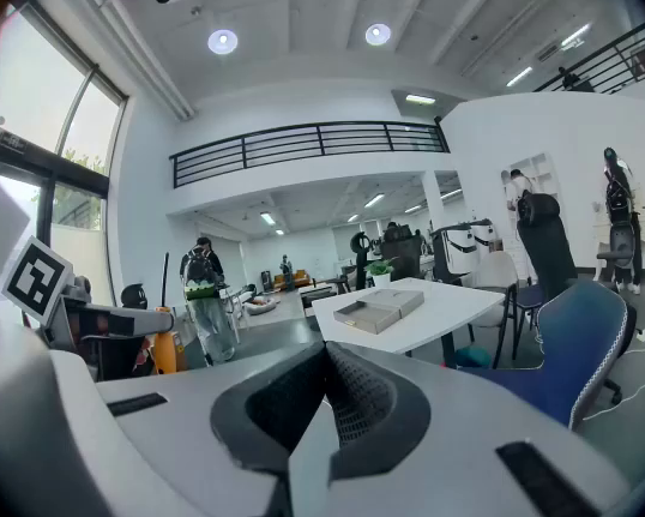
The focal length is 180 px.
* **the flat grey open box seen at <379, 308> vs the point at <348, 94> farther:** The point at <348, 94>.
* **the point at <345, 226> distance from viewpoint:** 23.0 ft.
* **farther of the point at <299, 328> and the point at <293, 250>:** The point at <293, 250>.
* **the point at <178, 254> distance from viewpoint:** 10.1 ft.
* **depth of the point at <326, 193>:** 14.0 ft.
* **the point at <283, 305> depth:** 16.1 ft.
